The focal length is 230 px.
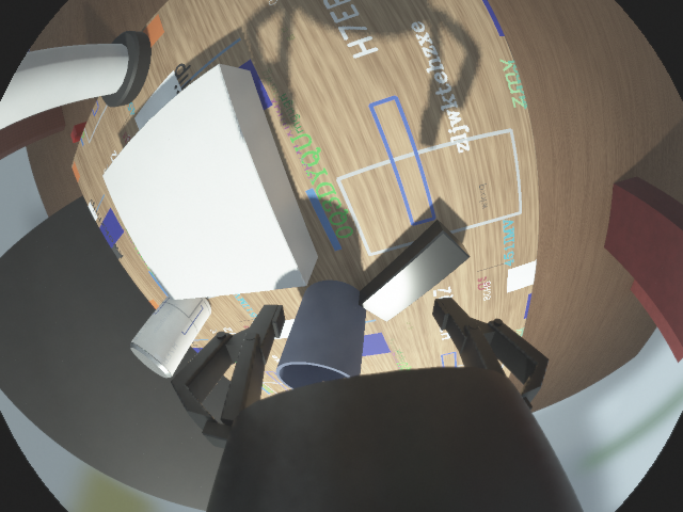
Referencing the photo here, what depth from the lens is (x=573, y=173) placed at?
0.673m

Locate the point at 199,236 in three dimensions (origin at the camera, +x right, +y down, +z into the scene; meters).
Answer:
(-0.120, -0.017, 0.170)

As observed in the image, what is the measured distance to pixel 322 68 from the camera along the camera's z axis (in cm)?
12.8

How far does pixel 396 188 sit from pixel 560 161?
1153 millimetres

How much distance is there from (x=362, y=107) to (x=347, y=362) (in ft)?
0.616

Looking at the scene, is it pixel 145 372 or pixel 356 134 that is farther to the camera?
pixel 145 372

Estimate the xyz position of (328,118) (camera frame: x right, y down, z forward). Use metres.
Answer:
(-0.010, -0.100, 0.149)

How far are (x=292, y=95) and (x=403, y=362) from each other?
0.337 metres

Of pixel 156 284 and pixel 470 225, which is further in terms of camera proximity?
pixel 156 284

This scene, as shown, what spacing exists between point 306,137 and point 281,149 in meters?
0.023

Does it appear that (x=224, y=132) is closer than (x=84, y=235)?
Yes

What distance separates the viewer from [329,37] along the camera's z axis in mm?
113

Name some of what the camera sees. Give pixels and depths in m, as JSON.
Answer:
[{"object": "block", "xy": [413, 272], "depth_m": 0.186}, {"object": "box", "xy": [211, 194], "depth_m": 0.147}, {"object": "can", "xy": [170, 333], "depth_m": 0.212}, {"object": "mug", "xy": [324, 336], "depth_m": 0.174}]

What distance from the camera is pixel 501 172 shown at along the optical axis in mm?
148

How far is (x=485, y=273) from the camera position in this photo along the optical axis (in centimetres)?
20.2

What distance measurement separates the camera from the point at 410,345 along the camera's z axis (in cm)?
27.6

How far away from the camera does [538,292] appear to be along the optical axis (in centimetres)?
107.5

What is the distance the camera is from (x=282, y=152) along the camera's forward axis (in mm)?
167
